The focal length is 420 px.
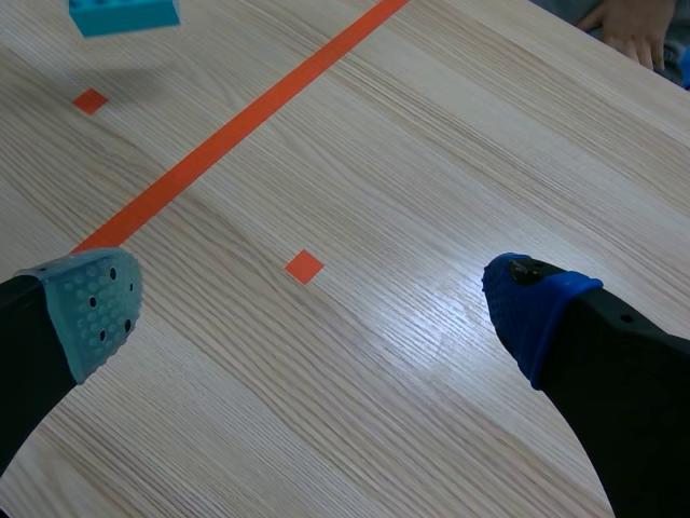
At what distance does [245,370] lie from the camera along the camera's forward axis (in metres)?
0.265

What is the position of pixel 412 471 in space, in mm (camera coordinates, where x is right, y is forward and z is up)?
(38, 254, -130)

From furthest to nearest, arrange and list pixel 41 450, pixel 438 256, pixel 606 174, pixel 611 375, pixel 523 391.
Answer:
pixel 606 174
pixel 438 256
pixel 523 391
pixel 41 450
pixel 611 375

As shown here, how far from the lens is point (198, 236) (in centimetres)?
29.5

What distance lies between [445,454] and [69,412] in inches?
8.88

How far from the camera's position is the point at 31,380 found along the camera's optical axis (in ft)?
0.257

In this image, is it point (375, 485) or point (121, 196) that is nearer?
point (375, 485)

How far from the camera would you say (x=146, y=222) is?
294 mm

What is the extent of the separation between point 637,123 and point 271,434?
426 millimetres

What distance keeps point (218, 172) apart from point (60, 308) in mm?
250

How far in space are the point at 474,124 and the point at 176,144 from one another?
0.250 m

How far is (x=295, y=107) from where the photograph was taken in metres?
0.352

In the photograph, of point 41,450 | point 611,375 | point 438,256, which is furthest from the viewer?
point 438,256

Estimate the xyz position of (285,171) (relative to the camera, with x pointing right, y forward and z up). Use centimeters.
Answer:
(-5.1, 32.6, 6.6)

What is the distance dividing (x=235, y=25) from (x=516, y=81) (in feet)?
0.878

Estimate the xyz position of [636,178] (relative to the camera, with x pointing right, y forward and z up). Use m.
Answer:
(0.255, 0.372, 0.070)

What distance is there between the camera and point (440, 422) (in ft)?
0.879

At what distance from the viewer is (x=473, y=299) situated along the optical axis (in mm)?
305

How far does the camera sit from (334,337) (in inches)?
11.04

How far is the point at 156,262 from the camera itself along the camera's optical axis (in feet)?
0.931

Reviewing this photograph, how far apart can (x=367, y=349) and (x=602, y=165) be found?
0.273 meters

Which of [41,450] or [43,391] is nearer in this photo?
[43,391]

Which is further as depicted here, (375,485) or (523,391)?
(523,391)
